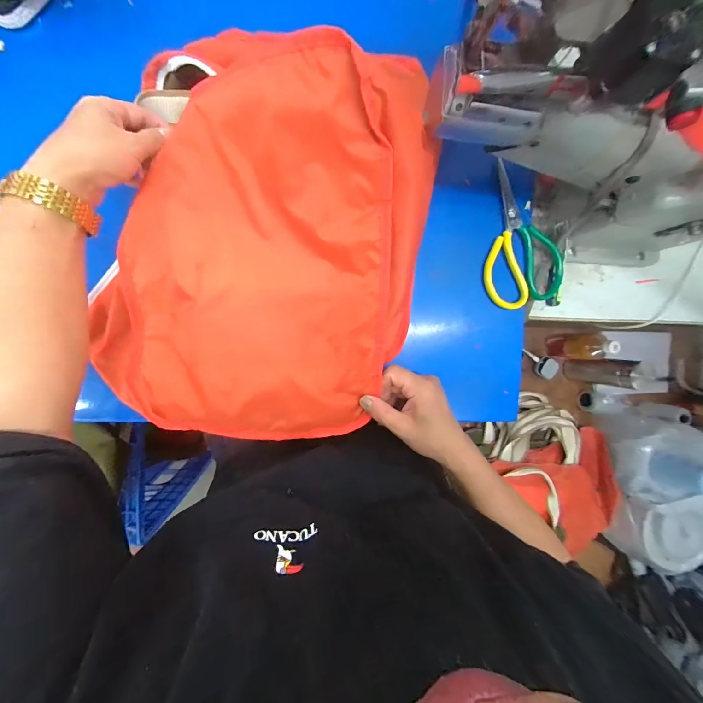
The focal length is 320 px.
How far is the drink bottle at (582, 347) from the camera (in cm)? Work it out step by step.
Edges: (544, 346), (620, 346)
Real span ~ 20.6 cm
Span in the image = 620 - 544 = 76 px
Depth = focal length * real span / span in the image = 320 * 20.6 / 76 = 86.7 cm
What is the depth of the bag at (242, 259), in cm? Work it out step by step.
Edges: (263, 33), (263, 440)
Real span ~ 43.6 cm
Span in the image = 440 - 33 = 407 px
Depth = focal length * real span / span in the image = 320 * 43.6 / 407 = 34.3 cm
